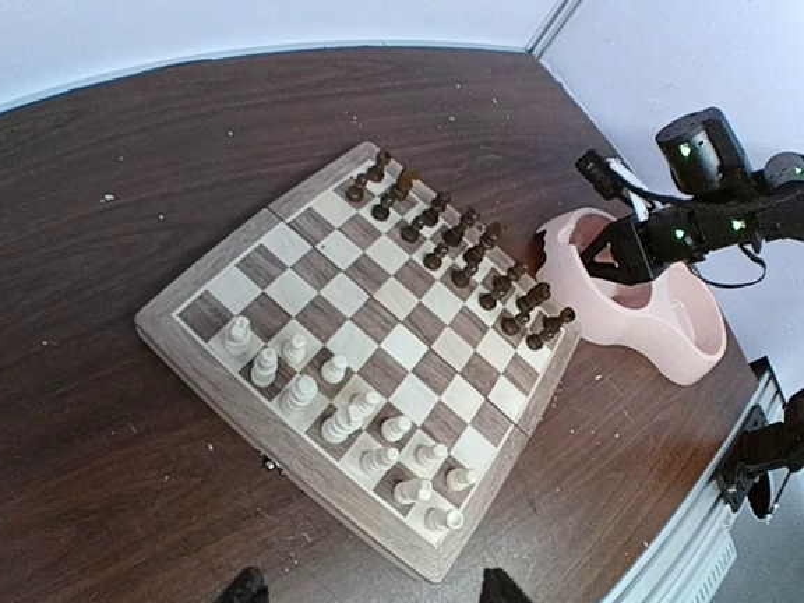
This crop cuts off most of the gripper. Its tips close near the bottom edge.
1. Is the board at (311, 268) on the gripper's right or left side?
Looks like left.
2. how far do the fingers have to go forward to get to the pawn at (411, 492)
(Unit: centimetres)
Looks like 16.7 cm.
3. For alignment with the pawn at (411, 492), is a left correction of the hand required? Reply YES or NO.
NO
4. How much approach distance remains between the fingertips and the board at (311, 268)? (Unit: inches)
Roughly 11.5 in ahead of the tips.
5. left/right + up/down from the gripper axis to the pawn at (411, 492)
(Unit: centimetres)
Go 2.4 cm right and 11.8 cm down.
